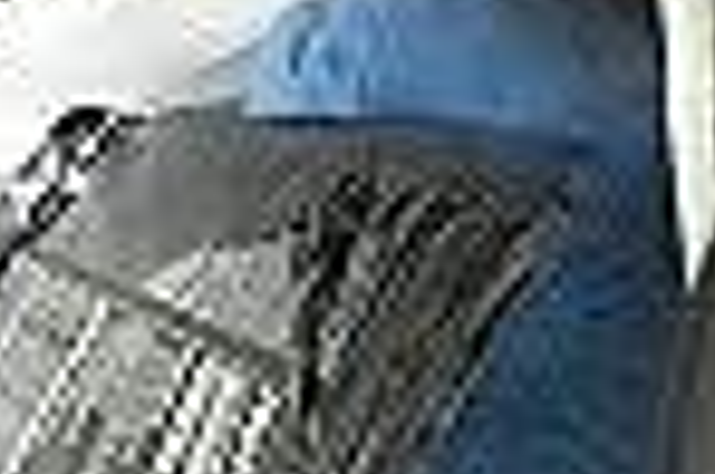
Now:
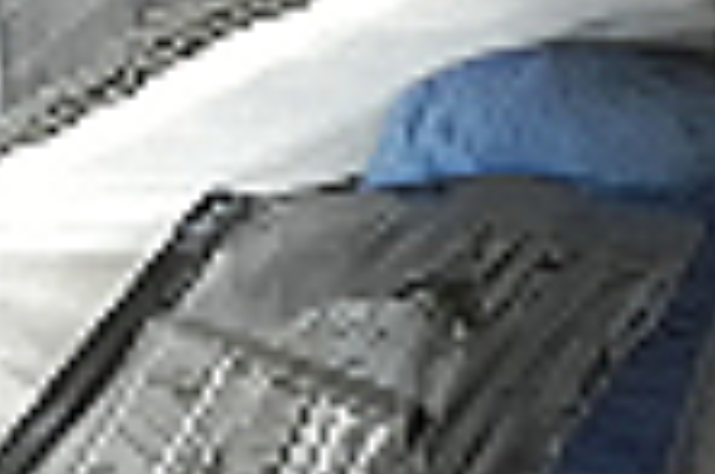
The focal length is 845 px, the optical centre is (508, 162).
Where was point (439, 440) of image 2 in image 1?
[333, 411]
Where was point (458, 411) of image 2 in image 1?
[352, 379]
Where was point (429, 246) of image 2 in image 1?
[316, 189]
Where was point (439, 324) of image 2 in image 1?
[330, 279]
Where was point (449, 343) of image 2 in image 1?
[340, 300]
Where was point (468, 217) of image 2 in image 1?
[357, 158]
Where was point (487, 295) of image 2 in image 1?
[382, 248]
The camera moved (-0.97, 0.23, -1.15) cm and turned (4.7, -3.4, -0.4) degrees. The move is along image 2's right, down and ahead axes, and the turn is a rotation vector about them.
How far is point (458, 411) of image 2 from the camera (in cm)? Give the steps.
In image 1: (352, 379)
Lens distortion: small
Without the rotation = (352, 379) rotated by (-4.7, 3.4, 0.4) degrees = (398, 451)
Parallax in x = 398 - 458 = -60 px
Pixels from centre = 398 - 508 = -110 px
Depth = (focal length × move right - pixels from centre × move ahead) / parallax = (845 × (-0.97) - (-110) × (-1.15)) / (-60) = (-819.65 - 126.5) / (-60) = -946.15 / (-60) = 15.8 cm
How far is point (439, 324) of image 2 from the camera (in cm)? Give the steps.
In image 1: (330, 279)
Lens distortion: small
Without the rotation = (330, 279) rotated by (-4.7, 3.4, 0.4) degrees = (379, 348)
Parallax in x = 379 - 439 = -60 px
Pixels from centre = 379 - 508 = -129 px
Depth = (focal length × move right - pixels from centre × move ahead) / parallax = (845 × (-0.97) - (-129) × (-1.15)) / (-60) = (-819.65 - 148.35) / (-60) = -968 / (-60) = 16.1 cm
